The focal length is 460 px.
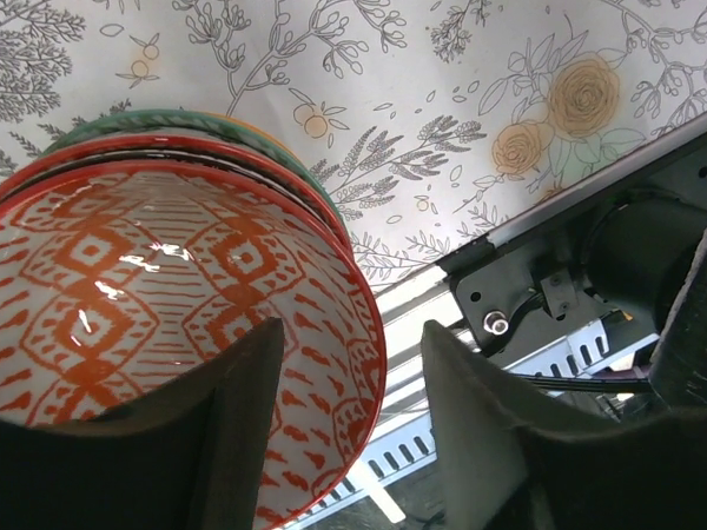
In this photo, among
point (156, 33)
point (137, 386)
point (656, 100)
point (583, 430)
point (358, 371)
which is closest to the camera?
point (583, 430)

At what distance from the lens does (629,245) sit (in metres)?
0.216

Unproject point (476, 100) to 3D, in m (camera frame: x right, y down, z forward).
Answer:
(0.061, -0.081, 0.225)

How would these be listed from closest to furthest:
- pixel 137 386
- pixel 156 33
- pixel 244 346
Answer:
pixel 244 346
pixel 137 386
pixel 156 33

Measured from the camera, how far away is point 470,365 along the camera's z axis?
10.2 centimetres

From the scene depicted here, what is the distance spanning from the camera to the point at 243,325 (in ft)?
0.555

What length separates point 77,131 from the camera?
0.435ft

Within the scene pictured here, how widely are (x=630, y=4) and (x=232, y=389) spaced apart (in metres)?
0.254

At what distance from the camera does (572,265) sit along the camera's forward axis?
0.254 meters

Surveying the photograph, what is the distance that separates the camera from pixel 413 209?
0.241 m

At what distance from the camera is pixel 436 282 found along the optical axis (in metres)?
0.258

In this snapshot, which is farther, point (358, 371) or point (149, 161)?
point (358, 371)

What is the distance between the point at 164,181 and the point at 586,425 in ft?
0.337

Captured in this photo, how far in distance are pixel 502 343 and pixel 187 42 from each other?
0.739 ft

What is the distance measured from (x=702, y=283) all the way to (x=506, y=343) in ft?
0.406

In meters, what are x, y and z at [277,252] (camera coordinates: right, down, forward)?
(-0.025, -0.004, 0.152)

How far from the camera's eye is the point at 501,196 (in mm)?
244

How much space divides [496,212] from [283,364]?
146 mm

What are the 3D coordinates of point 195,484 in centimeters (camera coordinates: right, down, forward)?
(-2.4, 3.3, 6.8)

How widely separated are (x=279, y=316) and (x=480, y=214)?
5.24 inches

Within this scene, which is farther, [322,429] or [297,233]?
[322,429]

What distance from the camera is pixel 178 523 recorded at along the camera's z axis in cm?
6.6
